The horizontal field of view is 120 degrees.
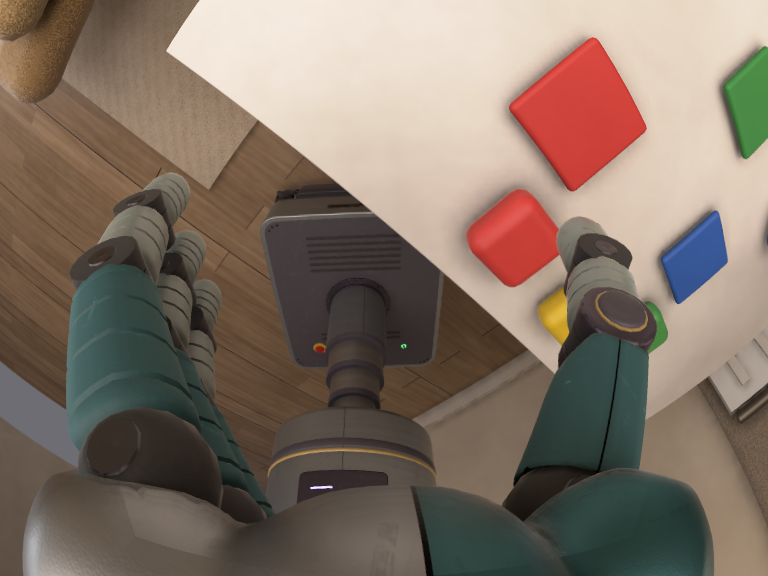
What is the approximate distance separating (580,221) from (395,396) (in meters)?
1.854

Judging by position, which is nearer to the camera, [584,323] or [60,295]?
[584,323]

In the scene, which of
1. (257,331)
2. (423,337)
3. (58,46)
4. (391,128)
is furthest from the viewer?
(257,331)

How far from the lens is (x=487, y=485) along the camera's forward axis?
1477 mm

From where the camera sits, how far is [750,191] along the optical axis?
37.0 centimetres

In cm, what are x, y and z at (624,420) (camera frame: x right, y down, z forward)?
(6.8, 3.8, 8.4)

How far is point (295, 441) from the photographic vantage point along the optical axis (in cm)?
62.1

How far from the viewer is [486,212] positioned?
39.6 centimetres

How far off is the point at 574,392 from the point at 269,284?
1.457 m

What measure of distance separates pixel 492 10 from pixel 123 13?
4.097 feet

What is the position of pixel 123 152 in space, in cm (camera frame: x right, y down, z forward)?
(-97.0, -50.4, 106.5)

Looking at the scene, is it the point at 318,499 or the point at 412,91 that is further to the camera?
the point at 412,91

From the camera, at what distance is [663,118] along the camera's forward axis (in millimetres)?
324

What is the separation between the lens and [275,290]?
112.5 cm

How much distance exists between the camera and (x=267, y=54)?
0.295m

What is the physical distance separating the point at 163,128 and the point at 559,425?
1.368 m

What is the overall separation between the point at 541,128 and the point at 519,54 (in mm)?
80

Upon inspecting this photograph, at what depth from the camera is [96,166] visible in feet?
3.546

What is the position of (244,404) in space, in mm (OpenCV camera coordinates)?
(-818, 683, 1980)

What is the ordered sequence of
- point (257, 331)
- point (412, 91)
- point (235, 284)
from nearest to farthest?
point (412, 91)
point (235, 284)
point (257, 331)

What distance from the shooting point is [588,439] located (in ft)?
0.267

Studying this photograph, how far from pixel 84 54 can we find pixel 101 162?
0.436 meters

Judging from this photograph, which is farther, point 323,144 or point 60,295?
point 60,295
